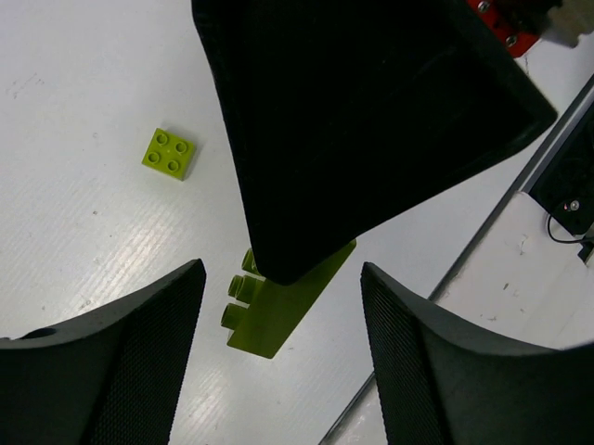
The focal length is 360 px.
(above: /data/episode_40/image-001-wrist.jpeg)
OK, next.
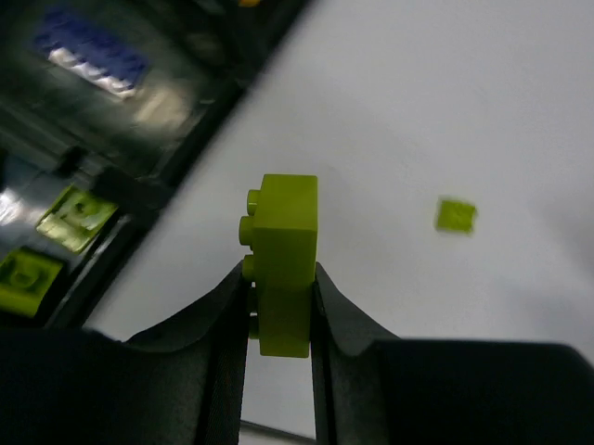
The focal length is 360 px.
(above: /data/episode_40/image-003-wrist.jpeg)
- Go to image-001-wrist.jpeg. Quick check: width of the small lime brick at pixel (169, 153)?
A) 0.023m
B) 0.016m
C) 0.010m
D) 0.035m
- D)
